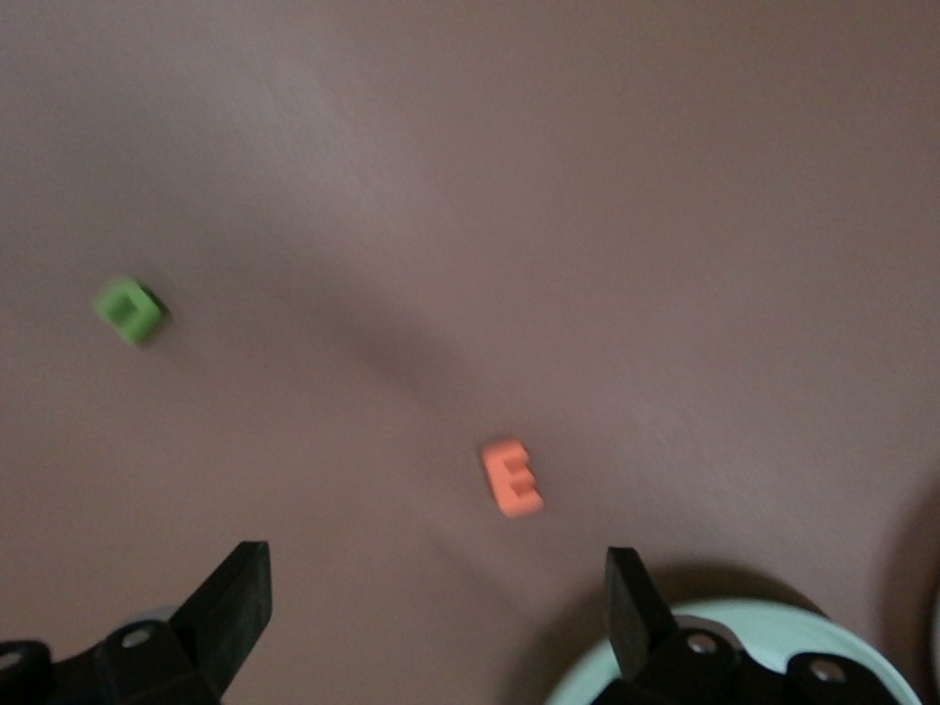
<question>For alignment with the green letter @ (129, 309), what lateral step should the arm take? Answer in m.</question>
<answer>Left by 0.156 m.</answer>
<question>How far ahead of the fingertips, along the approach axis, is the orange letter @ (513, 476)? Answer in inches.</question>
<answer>4.3 in.</answer>
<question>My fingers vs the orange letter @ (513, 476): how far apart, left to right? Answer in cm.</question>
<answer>Right by 2.9 cm.</answer>
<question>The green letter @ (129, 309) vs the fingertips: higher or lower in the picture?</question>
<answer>Higher.</answer>
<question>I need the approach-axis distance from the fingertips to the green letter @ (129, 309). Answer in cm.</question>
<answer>11.5 cm.</answer>
